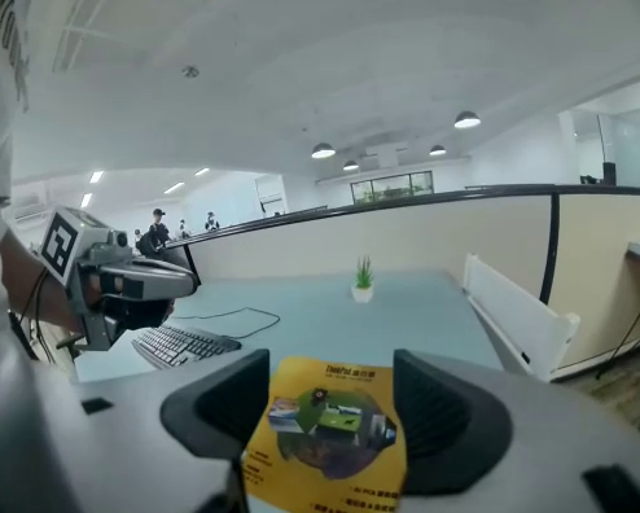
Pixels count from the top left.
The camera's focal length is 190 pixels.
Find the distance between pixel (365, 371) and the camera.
Its depth is about 0.311 metres.
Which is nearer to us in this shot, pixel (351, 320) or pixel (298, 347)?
Pixel (298, 347) is nearer.
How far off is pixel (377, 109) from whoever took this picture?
It's roughly 3.847 metres from the lens.
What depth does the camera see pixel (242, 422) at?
Roughly 0.066 metres from the viewpoint.
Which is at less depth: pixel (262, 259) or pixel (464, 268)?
Pixel (464, 268) is the nearer one.
